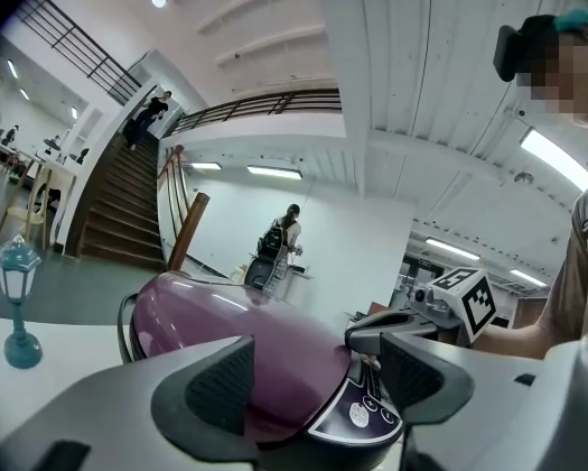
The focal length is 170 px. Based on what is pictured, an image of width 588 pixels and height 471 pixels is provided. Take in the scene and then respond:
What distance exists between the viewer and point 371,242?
2.61 metres

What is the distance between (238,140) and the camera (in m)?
2.69

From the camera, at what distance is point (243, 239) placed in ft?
11.60

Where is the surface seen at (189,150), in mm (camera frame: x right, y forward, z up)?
(-2764, 4008, 2239)

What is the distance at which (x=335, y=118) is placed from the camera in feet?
6.34

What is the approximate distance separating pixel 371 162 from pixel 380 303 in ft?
7.12

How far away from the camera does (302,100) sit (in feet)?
8.37

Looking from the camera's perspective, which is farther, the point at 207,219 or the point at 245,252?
the point at 207,219

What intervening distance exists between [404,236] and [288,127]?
8.032ft

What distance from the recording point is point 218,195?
4251 mm

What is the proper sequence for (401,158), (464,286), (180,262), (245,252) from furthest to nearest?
(245,252) → (180,262) → (401,158) → (464,286)

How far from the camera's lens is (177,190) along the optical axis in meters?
2.85

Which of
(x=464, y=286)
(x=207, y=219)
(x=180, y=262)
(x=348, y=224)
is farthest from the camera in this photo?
(x=207, y=219)

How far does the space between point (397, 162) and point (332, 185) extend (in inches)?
53.39

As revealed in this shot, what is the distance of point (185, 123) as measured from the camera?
13.985ft

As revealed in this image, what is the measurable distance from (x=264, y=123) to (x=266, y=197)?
1.54m

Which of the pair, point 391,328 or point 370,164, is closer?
point 391,328

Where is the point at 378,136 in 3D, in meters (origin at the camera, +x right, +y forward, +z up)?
(0.926, 1.674, 1.170)

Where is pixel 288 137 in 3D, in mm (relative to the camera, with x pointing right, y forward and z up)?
(-101, 2178, 1336)

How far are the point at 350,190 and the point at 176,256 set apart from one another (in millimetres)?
3055

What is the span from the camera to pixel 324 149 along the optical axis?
2.47 m

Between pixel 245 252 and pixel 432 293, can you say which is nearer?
pixel 432 293

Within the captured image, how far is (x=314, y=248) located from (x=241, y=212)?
1.91 meters
